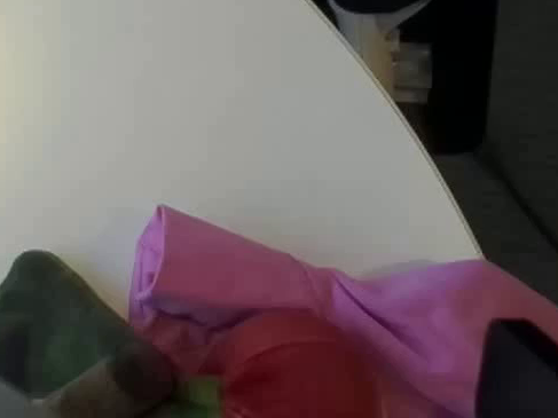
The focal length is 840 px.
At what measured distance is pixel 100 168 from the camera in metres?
0.380

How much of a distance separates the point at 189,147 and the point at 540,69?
1276 mm

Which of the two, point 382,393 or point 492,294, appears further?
point 492,294

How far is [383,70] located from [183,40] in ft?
0.778

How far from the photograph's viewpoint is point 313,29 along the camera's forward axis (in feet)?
1.319

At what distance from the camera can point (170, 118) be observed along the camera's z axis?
0.387 meters

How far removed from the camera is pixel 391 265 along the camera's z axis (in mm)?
409

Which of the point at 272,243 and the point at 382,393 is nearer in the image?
the point at 382,393

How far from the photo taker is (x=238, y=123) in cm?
39.4

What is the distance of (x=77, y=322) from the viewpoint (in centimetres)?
33.8

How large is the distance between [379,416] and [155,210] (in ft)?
0.438

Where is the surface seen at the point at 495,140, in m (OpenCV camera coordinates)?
(0.357, -0.116, 1.544)

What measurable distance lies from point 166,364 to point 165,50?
0.481 ft

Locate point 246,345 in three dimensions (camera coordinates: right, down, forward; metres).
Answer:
(-0.013, 0.054, 0.333)

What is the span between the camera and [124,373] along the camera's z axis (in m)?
0.322

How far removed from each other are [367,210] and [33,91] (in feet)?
0.537

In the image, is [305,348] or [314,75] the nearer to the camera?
[305,348]

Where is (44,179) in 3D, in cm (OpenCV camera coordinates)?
(-10.7, -1.4, 37.4)

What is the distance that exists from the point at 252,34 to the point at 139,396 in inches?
6.90

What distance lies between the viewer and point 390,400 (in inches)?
14.56

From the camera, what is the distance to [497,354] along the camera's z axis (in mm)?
168
